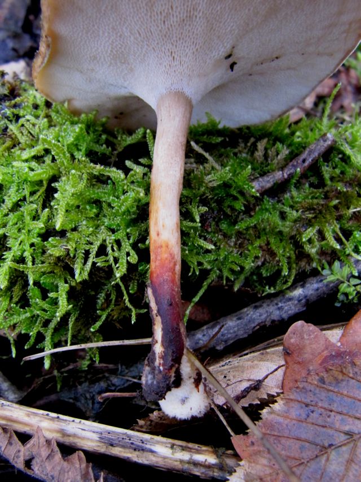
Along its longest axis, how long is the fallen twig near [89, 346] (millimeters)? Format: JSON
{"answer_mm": 24}
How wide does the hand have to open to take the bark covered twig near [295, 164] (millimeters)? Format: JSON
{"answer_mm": 3}
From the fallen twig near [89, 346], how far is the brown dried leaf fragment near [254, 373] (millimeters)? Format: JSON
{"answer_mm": 30}
